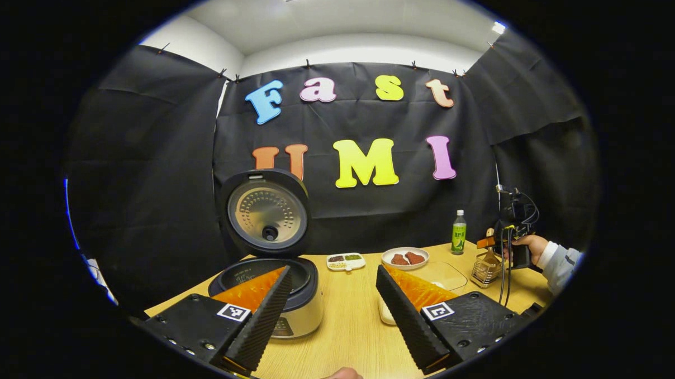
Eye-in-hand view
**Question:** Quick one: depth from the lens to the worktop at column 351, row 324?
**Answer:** 31.0 cm

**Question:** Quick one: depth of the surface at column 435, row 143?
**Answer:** 99.4 cm

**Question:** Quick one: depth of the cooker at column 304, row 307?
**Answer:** 25.0 cm

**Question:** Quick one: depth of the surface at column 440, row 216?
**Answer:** 96.6 cm

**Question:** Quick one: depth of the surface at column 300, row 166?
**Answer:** 103.0 cm

